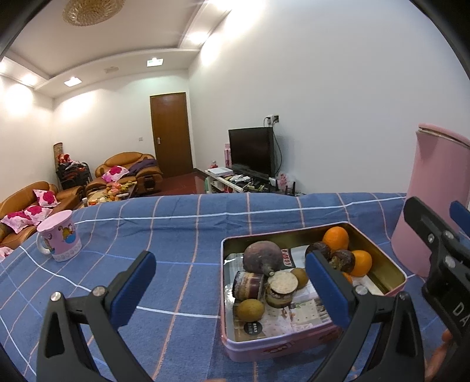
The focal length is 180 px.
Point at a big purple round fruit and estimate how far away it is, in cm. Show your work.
Location: (261, 257)
Edges: (242, 260), (283, 256)
Apparent span = √((283 − 242)² + (260 − 256)²) = 41 px
Real span ≈ 4.9 cm
Depth = focal length × real span ÷ apparent span = 180 × 4.9 ÷ 41 = 21.5 cm
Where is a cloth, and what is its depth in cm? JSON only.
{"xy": [176, 229], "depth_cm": 30.6}
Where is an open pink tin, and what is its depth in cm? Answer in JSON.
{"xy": [282, 235], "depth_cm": 24.0}
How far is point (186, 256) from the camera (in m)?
0.272
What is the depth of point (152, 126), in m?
3.718
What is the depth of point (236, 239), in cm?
23.8
